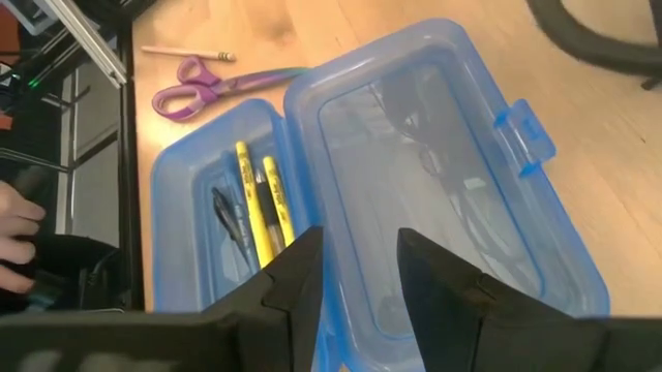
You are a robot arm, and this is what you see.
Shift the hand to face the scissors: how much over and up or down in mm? 149 left, then 32 up
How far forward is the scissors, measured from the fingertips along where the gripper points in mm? 277
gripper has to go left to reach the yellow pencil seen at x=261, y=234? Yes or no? yes
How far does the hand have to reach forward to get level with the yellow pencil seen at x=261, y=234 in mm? 135
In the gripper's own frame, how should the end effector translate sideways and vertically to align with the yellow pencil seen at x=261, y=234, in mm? 66 left, then 71 down
